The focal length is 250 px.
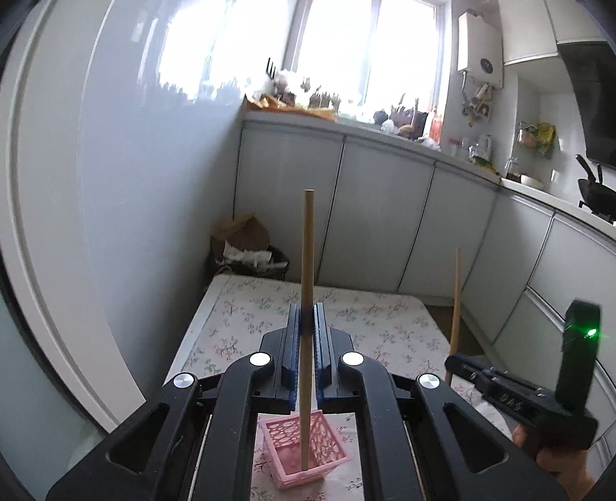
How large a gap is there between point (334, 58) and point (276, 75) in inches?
17.88

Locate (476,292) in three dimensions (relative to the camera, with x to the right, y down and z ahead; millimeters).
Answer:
(853, 213, 1019)

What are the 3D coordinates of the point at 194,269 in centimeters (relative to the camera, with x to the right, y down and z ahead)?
(-33.5, 5.4, 66.9)

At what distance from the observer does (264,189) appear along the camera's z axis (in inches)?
37.32

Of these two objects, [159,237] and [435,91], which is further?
[435,91]

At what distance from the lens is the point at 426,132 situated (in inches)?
52.49

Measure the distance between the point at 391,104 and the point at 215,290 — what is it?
148.8cm

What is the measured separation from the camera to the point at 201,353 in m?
0.379

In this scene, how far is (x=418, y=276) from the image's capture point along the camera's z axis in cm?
110.1

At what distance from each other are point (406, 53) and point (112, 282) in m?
1.953

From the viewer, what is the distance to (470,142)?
121.6 centimetres

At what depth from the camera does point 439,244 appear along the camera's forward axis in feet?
3.388

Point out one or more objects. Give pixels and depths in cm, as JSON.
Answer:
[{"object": "pink basket", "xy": [287, 456], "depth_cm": 24.3}]

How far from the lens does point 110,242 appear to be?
29.2 centimetres

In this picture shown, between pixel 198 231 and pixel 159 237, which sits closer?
pixel 159 237

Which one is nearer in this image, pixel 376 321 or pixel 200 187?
pixel 376 321

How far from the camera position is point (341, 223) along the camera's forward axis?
3.277ft

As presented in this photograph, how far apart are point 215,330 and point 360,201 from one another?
74.3 centimetres
